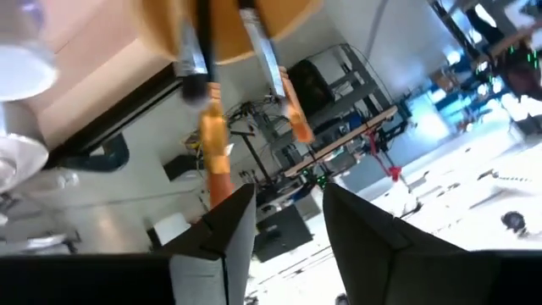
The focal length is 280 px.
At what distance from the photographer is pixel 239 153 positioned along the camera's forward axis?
3.694m

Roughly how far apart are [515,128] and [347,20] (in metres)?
3.666

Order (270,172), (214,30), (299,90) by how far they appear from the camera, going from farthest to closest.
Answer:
1. (270,172)
2. (299,90)
3. (214,30)

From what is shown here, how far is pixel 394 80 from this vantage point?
4.270 m

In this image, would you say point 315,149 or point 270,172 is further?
point 270,172

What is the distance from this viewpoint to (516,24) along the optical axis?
2310 millimetres

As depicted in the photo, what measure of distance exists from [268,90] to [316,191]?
4.549 ft

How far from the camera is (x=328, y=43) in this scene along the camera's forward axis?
249.2 cm

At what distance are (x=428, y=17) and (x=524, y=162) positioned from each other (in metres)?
2.857

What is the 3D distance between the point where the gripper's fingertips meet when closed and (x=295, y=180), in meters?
2.983

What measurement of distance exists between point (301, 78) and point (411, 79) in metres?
2.656

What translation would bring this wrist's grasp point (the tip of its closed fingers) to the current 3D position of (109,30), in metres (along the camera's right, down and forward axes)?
(-0.131, -0.109, 0.097)

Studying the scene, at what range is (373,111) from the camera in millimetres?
2867

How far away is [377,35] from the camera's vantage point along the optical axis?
110.29 inches

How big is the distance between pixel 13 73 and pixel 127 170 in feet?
9.829

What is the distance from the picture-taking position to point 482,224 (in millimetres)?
3960

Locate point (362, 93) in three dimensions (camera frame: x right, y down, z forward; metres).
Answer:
(0.890, -0.541, 2.618)

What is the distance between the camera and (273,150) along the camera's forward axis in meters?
2.940

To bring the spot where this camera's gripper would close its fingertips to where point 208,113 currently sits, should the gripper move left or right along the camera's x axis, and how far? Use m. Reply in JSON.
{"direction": "left", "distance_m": 0.036}

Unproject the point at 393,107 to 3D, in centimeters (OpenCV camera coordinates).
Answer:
(115.3, -40.2, 255.0)

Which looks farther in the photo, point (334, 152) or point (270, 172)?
point (270, 172)

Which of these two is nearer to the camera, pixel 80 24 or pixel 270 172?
pixel 80 24

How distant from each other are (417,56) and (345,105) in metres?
2.256

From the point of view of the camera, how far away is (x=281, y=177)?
318.2cm

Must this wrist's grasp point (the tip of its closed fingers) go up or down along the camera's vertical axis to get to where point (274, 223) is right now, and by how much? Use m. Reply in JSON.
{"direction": "down", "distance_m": 0.743}

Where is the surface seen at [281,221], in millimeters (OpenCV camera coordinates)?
(125, 738, 2860)

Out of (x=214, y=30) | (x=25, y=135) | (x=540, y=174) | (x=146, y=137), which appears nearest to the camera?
(x=214, y=30)
